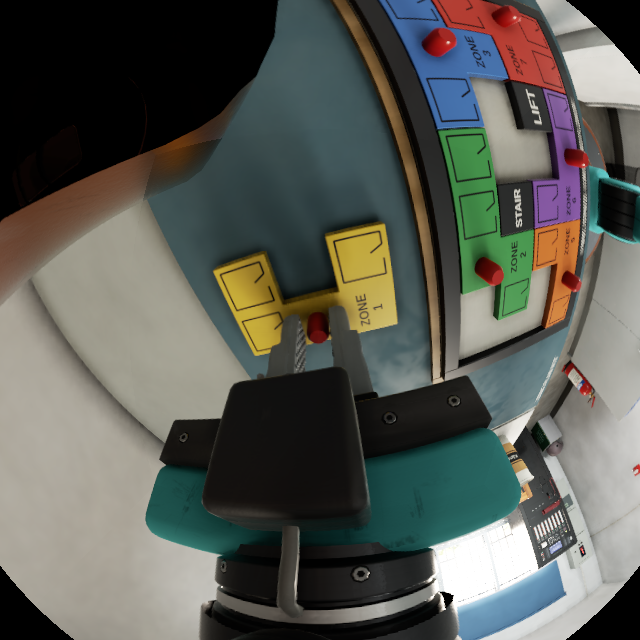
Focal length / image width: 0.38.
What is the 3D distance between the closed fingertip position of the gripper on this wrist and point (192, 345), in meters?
0.119

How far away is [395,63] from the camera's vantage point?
0.231ft

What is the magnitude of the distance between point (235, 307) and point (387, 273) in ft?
0.327

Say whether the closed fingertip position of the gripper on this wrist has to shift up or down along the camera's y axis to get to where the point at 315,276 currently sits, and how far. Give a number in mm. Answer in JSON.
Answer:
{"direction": "up", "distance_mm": 30}

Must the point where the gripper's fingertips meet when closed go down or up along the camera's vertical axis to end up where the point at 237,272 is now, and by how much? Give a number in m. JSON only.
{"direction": "up", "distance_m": 0.031}

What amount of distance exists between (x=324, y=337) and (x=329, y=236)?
2.35 inches

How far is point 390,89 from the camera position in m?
0.085

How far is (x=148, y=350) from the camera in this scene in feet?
0.649

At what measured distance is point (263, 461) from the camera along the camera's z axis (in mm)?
39

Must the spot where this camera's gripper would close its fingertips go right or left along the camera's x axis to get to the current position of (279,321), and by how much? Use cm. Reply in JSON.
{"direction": "left", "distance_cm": 2.5}

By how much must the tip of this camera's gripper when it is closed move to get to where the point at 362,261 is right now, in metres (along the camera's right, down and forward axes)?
(0.027, -0.037, -0.019)

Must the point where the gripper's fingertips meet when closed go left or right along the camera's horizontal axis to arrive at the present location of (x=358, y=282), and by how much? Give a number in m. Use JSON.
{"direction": "right", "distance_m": 0.026}

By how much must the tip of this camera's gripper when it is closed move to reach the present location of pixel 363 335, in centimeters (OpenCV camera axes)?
(3.5, 1.0, 2.0)

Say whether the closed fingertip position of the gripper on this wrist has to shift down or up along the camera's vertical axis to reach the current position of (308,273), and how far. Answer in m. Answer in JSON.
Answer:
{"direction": "up", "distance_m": 0.031}

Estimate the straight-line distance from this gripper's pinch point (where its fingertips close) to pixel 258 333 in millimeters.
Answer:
42

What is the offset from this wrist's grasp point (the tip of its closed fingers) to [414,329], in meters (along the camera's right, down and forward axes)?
(0.075, 0.005, 0.019)

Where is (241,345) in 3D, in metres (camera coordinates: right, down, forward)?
(-0.061, 0.020, 0.181)

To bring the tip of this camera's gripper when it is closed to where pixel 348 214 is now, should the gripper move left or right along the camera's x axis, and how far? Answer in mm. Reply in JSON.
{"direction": "right", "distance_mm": 19}

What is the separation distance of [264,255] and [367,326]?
83mm

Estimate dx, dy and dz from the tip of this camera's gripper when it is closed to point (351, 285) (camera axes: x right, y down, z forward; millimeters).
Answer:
(22, -23, -11)
